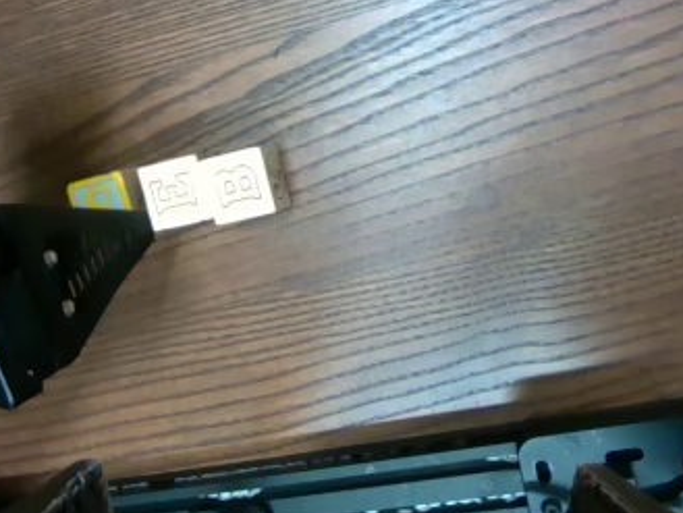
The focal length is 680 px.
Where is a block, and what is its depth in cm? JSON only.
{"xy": [246, 194], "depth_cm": 30.1}
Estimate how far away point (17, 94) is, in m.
0.35
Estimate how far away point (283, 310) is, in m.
0.34
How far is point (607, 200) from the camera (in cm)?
29.9
